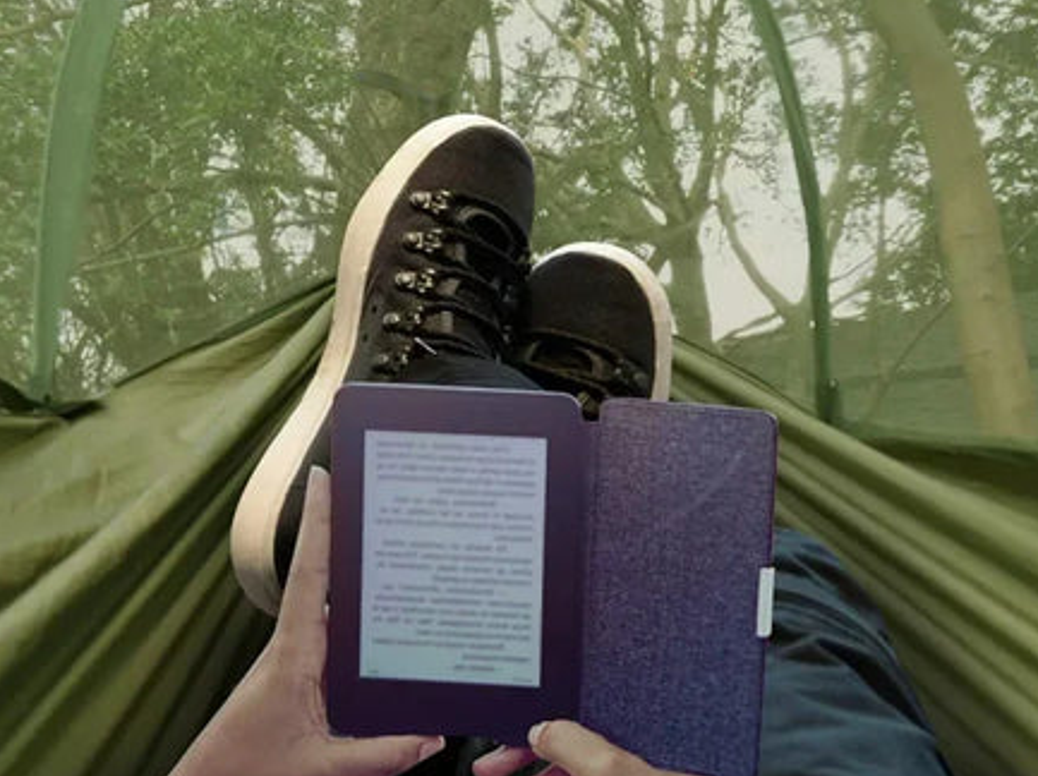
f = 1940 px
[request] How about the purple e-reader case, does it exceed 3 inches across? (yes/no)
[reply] Yes.
